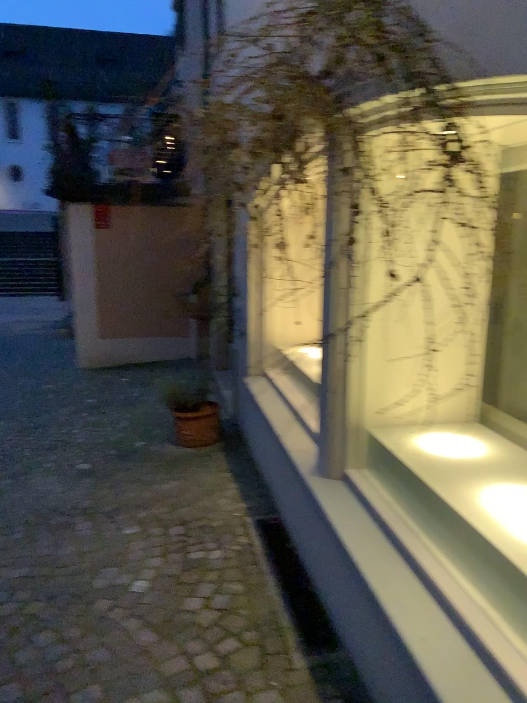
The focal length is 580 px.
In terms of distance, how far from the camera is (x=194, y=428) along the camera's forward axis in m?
4.28

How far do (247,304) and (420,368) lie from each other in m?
1.72

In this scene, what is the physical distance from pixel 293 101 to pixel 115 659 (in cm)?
191

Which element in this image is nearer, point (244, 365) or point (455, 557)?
point (455, 557)

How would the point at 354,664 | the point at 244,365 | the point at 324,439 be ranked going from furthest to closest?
1. the point at 244,365
2. the point at 324,439
3. the point at 354,664

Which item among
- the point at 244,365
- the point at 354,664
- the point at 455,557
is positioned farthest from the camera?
the point at 244,365

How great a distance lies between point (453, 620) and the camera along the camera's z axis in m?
1.41

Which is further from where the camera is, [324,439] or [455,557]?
[324,439]

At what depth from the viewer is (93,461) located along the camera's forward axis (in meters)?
4.16

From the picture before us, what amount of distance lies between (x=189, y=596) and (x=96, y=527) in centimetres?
92

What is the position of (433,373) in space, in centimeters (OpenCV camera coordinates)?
(69, 12, 234)

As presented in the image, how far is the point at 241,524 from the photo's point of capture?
2988mm

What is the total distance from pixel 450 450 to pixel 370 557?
515mm

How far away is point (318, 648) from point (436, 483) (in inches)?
29.4

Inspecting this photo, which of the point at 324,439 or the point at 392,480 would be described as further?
the point at 324,439

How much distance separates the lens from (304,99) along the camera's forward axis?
63.1 inches

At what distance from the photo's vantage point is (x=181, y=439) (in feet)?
14.1

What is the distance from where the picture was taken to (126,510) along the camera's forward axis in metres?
3.26

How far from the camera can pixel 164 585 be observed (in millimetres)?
2453

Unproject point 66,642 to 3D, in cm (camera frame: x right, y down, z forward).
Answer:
(-72, 109, 213)

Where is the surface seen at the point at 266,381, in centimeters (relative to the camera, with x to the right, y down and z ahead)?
(2, 23, 354)

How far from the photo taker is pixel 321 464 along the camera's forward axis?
234cm

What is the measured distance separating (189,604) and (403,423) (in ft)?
3.65
